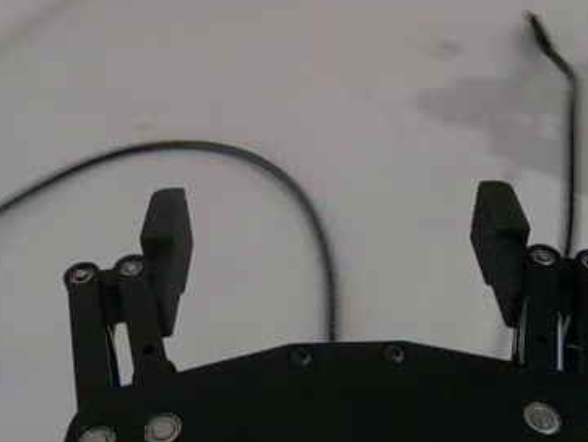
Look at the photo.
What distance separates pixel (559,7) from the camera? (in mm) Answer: Approximately 449 mm.
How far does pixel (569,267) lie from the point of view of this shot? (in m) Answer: Its depth is about 0.154 m.
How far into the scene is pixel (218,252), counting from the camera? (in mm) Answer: Looks like 378 mm.
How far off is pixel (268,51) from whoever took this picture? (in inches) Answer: Somewhere near 19.1 in.
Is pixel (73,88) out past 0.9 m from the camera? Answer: no
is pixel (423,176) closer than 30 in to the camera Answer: yes
